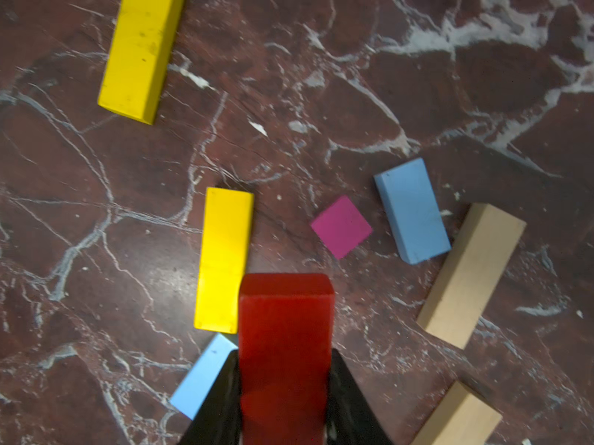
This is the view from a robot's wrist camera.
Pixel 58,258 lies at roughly 17.3 cm from the camera.
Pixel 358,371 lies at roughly 19.3 cm from the camera.
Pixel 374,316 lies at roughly 19.0 cm from the camera.
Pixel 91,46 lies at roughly 16.2 cm from the camera.
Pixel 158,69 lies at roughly 15.7 cm from the camera.
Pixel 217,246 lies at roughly 16.4 cm from the camera.
